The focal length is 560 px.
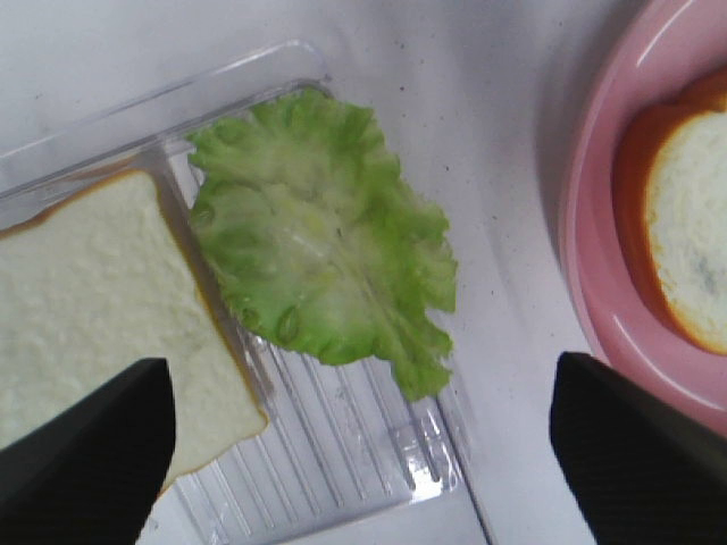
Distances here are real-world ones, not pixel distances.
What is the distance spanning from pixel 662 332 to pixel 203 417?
17.6 centimetres

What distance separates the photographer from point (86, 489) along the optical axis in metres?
0.09

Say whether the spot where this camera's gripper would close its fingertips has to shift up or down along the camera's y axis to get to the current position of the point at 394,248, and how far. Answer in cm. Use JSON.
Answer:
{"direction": "up", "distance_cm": 3.2}

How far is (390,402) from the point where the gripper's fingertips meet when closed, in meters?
0.12

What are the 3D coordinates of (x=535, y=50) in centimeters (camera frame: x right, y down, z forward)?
(6.2, -7.0, 20.0)

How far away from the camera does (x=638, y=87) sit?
0.20 metres

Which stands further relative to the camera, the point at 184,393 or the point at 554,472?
the point at 554,472

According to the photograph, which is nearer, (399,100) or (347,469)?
(399,100)

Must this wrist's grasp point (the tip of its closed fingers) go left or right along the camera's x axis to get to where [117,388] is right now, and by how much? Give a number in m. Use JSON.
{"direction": "left", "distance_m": 0.043}

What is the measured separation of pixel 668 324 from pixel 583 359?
116mm

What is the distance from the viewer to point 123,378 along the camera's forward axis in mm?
105

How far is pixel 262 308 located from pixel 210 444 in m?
0.05

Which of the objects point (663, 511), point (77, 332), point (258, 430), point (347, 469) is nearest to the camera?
point (663, 511)

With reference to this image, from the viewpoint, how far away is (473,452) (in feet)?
0.79

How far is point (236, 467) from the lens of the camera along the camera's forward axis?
0.796ft

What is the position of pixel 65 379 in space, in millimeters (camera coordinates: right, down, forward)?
(-89, 40, 169)

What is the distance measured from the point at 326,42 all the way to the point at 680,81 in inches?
4.92

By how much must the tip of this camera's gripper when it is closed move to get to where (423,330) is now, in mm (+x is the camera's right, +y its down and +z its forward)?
(17, -9, 31)

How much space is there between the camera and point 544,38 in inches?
7.84

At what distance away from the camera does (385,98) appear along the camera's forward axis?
20.4 cm

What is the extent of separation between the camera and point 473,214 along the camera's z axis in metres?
0.21

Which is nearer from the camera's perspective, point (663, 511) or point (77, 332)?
point (663, 511)

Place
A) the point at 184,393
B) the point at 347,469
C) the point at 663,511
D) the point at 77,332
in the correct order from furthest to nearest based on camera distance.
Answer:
1. the point at 347,469
2. the point at 184,393
3. the point at 77,332
4. the point at 663,511

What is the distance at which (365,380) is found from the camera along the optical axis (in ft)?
0.76

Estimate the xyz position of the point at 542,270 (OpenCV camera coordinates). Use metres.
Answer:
(0.071, 0.009, 0.221)

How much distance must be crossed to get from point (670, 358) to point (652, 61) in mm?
112

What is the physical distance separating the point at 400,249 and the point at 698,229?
0.365ft
